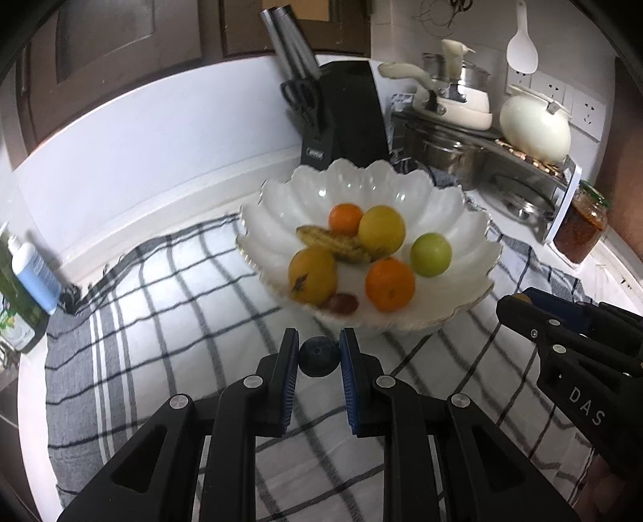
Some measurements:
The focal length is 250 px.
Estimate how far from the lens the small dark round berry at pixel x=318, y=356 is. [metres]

0.109 metres

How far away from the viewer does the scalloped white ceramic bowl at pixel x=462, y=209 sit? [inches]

10.9 inches

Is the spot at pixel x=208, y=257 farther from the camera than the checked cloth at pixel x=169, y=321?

yes

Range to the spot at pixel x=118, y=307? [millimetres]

250 millimetres

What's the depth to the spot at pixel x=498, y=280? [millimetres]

261 millimetres

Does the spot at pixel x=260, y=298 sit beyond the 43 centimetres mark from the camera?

no

